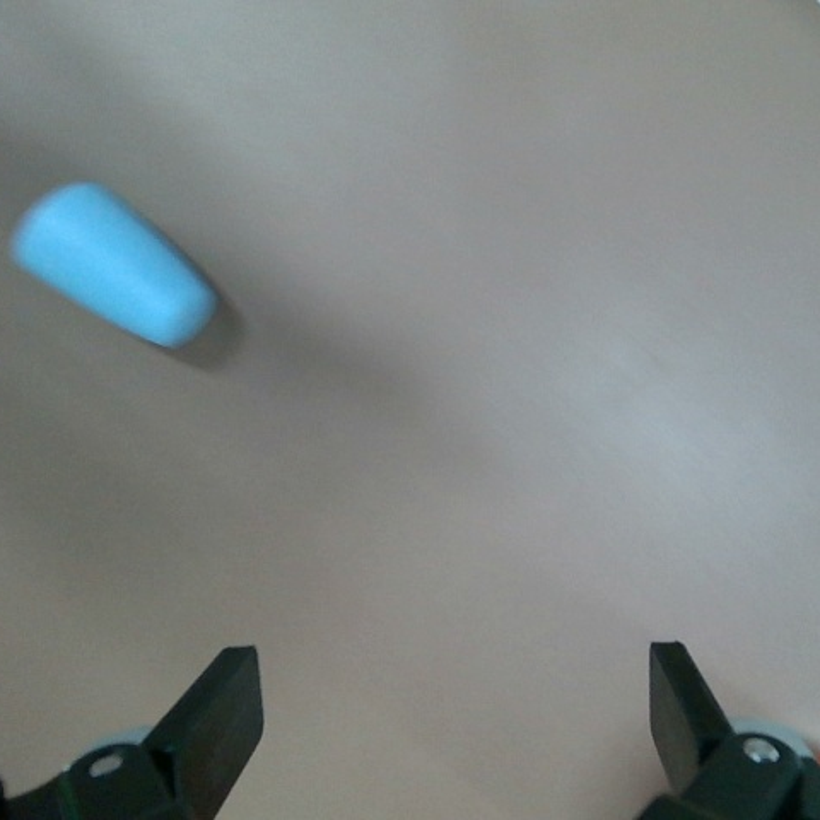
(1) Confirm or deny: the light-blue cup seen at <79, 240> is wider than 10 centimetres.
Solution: No.
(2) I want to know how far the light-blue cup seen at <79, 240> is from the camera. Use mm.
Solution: 427
